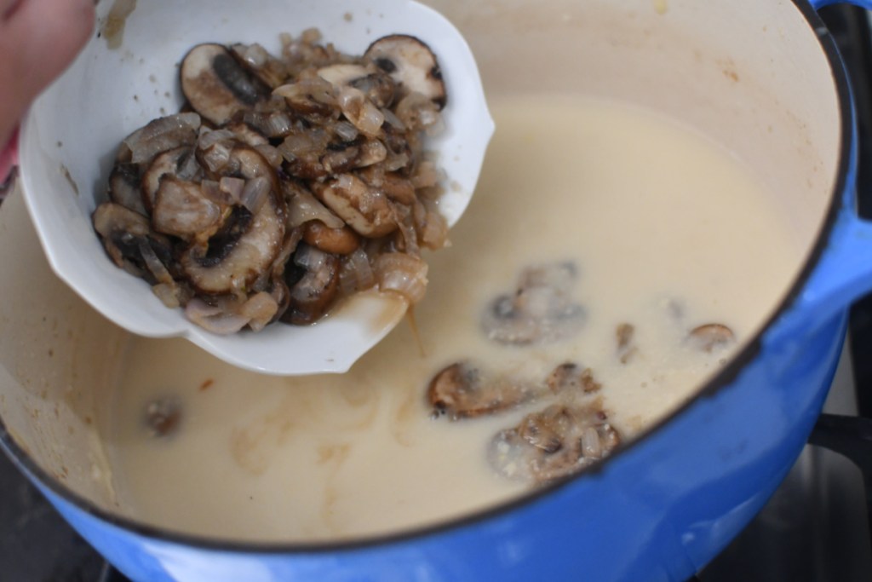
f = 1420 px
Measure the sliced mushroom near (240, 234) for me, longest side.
3.8 centimetres
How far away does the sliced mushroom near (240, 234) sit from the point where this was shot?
38.9 centimetres
